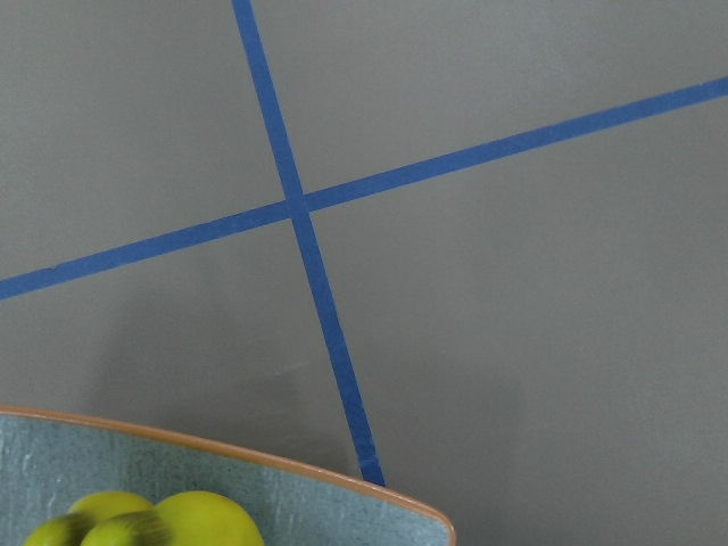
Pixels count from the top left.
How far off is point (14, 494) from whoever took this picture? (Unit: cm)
around 21.8 centimeters
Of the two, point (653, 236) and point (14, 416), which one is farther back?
point (653, 236)
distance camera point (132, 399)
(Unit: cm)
around 27.6 centimeters
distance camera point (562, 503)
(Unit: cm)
around 27.0 centimeters
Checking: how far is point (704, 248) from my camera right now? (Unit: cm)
around 28.3 centimeters
